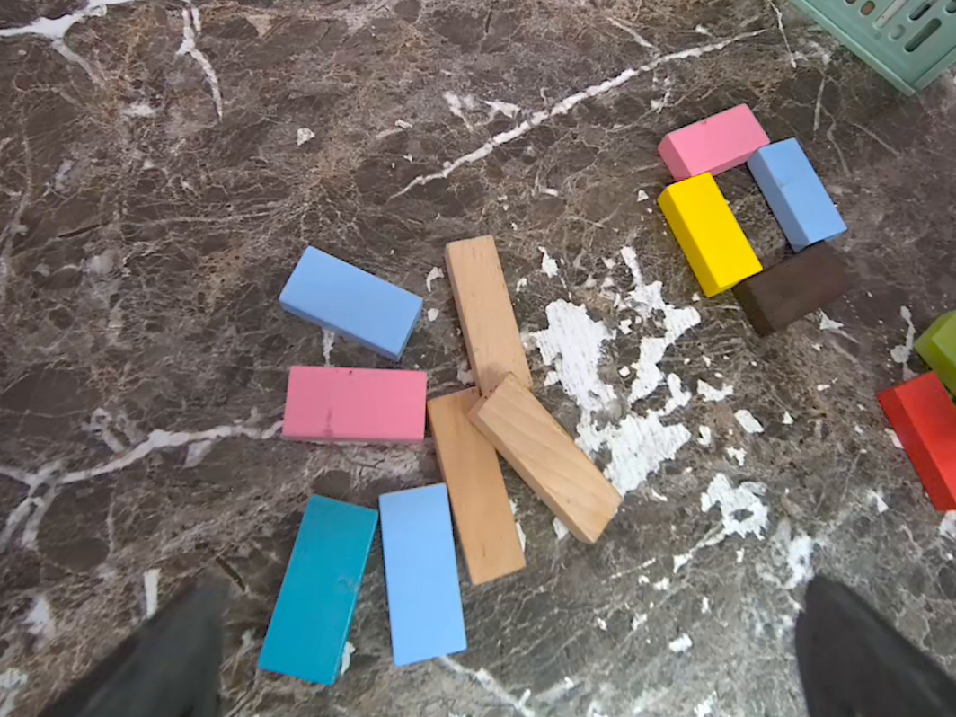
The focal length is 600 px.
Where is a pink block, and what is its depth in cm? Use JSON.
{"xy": [344, 402], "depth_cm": 26.6}
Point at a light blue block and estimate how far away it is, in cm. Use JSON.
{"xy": [331, 293], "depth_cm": 28.2}
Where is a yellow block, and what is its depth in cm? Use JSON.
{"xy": [697, 211], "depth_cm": 33.0}
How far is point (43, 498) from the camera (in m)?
0.246
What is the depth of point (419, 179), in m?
0.326
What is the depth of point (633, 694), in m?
0.256
